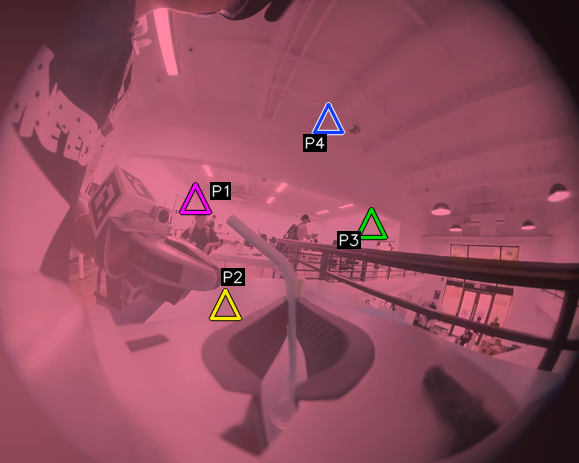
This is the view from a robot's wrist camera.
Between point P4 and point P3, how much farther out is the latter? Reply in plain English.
Estimated 2.50 m.
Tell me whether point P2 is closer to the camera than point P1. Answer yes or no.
yes
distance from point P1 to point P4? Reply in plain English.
The distance is about 5.35 m.
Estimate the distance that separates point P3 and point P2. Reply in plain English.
About 5.56 m.
